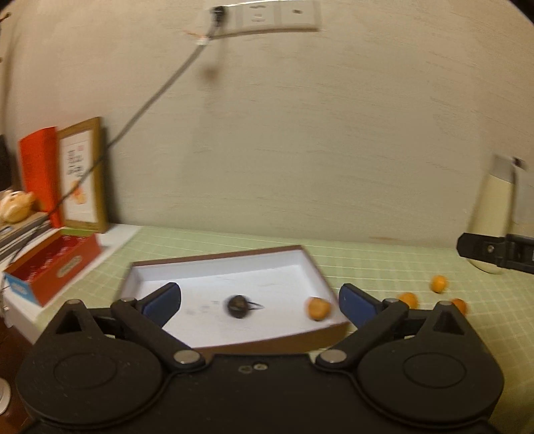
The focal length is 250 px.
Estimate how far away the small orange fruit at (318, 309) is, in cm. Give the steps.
True size ~ 3.7 cm
Opposite edges: (305, 307), (331, 311)
Size in pixels = sqrt((331 - 305)**2 + (311 - 307)**2) = 26 px
Depth = focal length * true size / size in pixels = 250 * 3.7 / 26 = 35.6 cm
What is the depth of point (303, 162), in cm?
53.4
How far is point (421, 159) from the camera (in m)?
0.465
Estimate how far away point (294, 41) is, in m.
0.424
